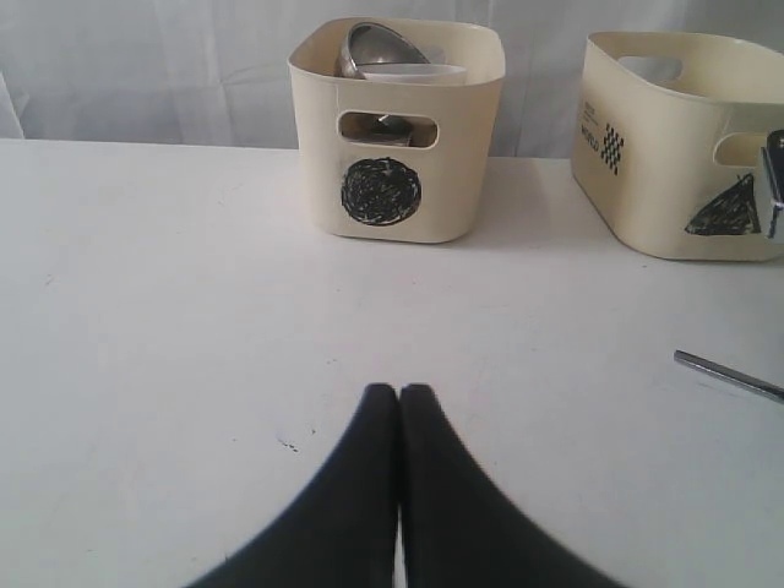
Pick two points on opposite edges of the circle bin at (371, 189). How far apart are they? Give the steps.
Real size: about 18.6 cm
Edges: (296, 123), (491, 135)
Apparent size = sqrt((491 - 296)^2 + (135 - 123)^2) = 195 px
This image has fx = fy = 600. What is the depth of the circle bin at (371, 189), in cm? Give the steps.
Depth = focal length * real size / apparent size = 600 * 18.6 / 195 = 57.2 cm
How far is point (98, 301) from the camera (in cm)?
50.3
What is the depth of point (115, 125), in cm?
91.8
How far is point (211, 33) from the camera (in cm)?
85.1
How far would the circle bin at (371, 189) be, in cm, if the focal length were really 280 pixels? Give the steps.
Depth = focal length * real size / apparent size = 280 * 18.6 / 195 = 26.7 cm
